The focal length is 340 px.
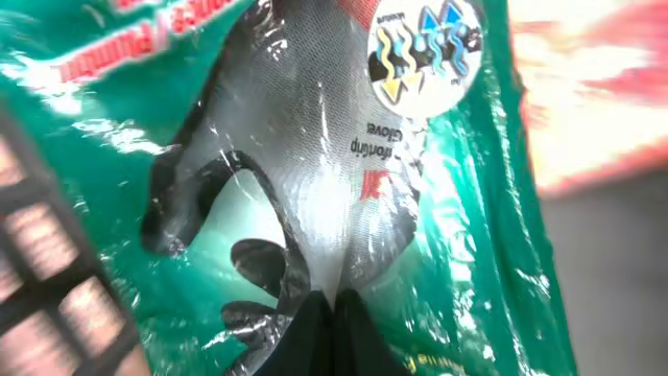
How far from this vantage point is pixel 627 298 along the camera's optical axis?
15.8 cm

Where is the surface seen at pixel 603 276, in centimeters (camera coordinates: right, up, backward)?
(12.5, -4.1, -15.6)

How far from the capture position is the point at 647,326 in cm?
16.1

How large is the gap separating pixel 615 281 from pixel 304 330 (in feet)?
0.536

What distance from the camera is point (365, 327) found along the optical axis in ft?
0.232

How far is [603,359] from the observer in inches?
6.48

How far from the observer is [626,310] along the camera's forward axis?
0.524ft

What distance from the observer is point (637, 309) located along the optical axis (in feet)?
0.523

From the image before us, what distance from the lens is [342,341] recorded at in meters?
0.071

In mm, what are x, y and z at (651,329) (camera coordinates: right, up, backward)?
(152, -68, -161)

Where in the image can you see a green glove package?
[344, 157]

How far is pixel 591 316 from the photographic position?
160 mm
